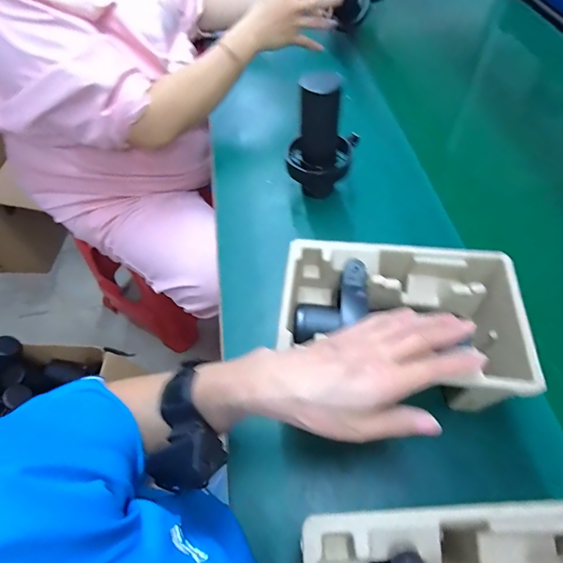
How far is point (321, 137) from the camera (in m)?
0.496
